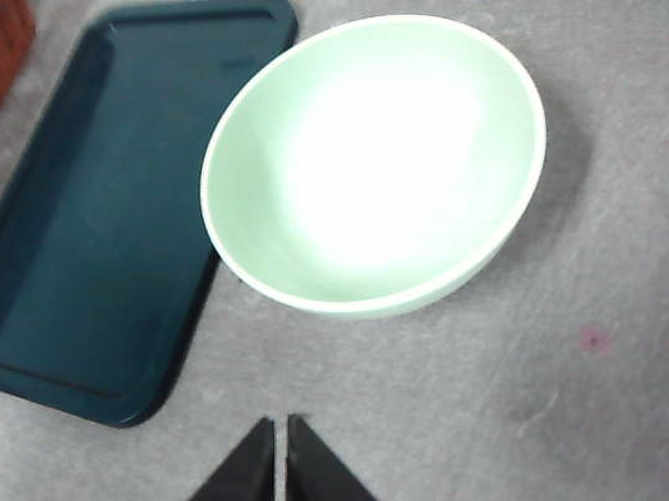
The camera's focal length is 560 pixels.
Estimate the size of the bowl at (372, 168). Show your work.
Actual span ~ 13.9 cm
Edge pixels: (253, 286), (497, 43)
Span in the image = sqrt((497 - 253)**2 + (286 - 43)**2) = 344 px
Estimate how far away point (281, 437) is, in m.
0.245
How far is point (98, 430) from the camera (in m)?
0.284
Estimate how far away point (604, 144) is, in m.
0.253
